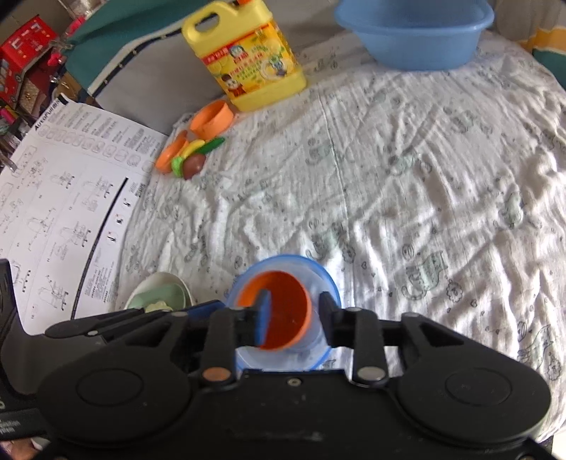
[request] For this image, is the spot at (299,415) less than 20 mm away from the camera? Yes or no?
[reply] No.
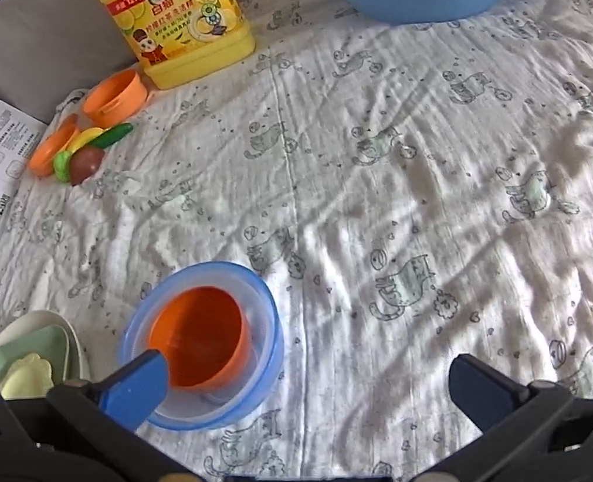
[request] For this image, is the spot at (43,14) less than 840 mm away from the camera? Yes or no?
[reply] Yes.
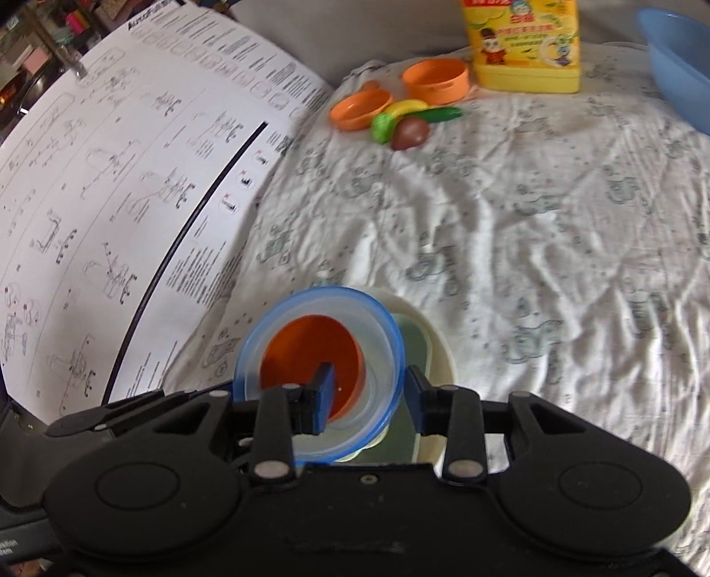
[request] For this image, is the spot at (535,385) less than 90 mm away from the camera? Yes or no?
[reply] No.
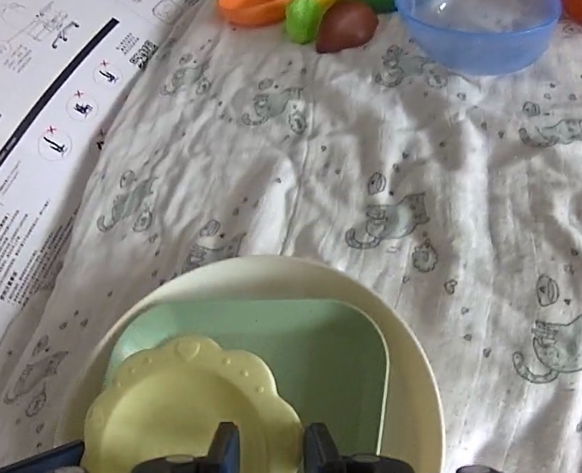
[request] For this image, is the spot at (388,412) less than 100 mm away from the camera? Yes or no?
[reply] No.
